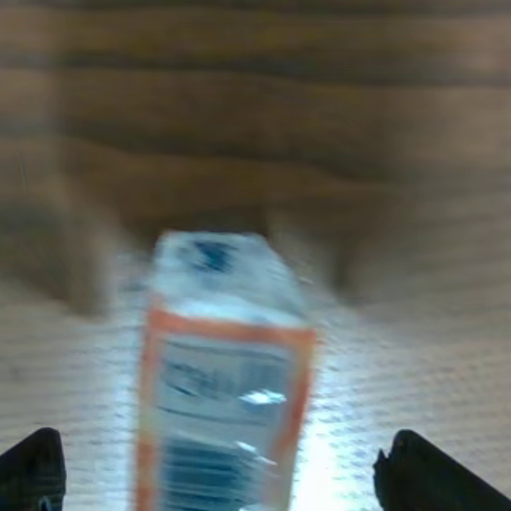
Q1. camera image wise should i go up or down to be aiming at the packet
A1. Up

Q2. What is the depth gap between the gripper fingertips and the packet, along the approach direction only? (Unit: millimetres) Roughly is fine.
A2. Approx. 9mm

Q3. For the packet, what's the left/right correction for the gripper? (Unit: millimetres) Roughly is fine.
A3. Right by 2mm

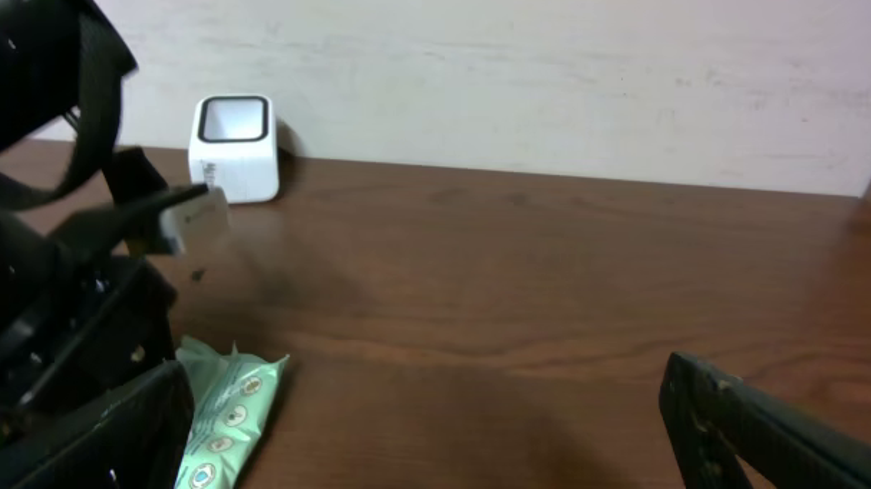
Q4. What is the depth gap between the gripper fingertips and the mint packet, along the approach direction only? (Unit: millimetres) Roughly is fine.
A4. Approx. 137mm

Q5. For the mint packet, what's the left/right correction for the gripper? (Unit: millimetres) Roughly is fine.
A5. Left by 107mm

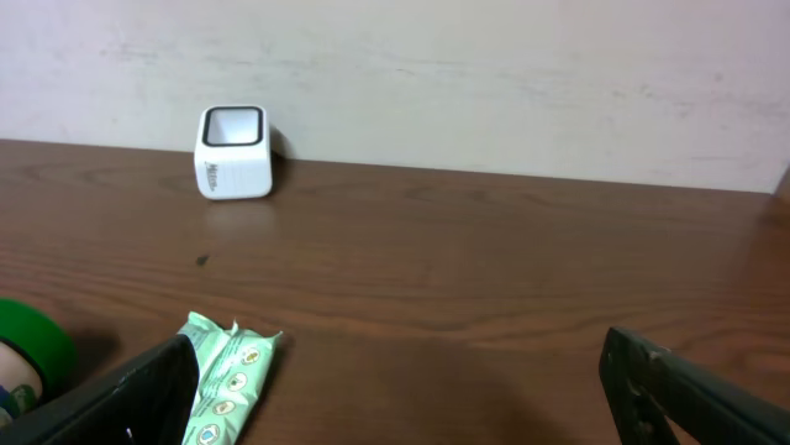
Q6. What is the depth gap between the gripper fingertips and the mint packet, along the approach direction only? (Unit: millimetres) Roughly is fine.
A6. Approx. 134mm

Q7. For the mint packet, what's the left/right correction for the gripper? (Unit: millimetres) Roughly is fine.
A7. Left by 106mm

